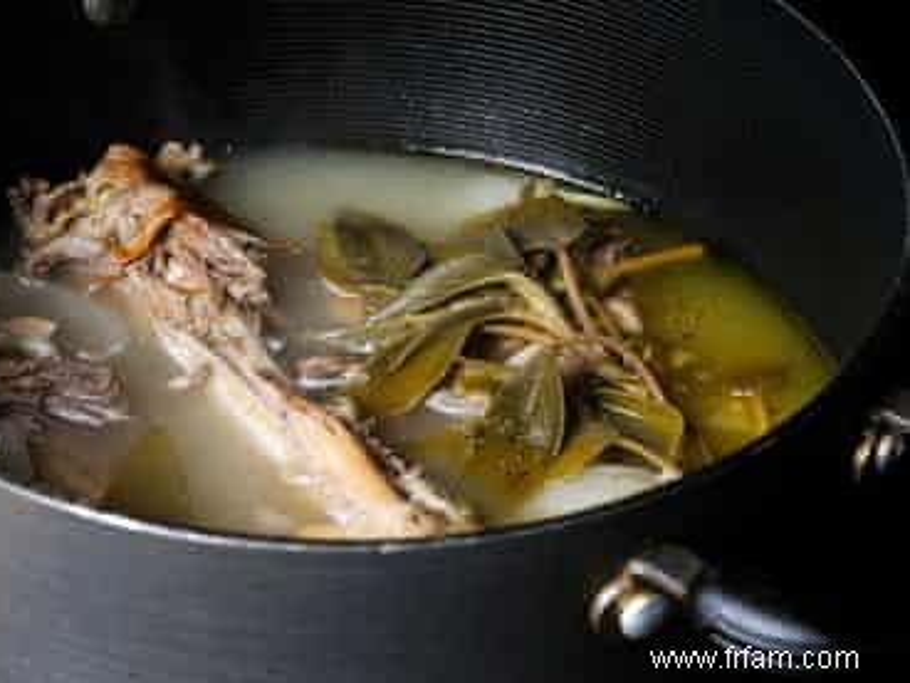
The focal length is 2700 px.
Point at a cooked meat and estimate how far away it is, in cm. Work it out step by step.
Position in the image: (221, 330)
Edge pixels: (43, 181), (424, 533)
Apparent size = √((424 − 43)² + (533 − 181)²) = 519 px
Real size ≈ 13.5 cm
Depth = focal length × real size ÷ apparent size = 2700 × 13.5 ÷ 519 = 70.2 cm
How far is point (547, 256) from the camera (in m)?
0.723
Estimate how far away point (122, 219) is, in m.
0.722
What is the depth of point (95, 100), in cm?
76.6
